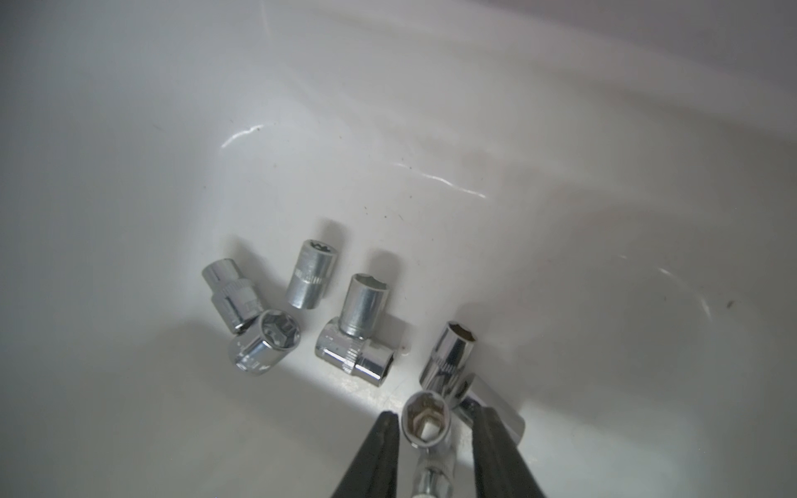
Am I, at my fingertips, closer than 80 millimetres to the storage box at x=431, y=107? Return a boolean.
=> false
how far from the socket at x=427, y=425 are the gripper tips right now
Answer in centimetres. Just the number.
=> 0.2
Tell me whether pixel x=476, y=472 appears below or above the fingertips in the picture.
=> below
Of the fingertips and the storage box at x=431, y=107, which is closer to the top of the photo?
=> the storage box at x=431, y=107
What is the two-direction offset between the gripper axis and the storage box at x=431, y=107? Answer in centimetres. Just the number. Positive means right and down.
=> 0.2, -8.8
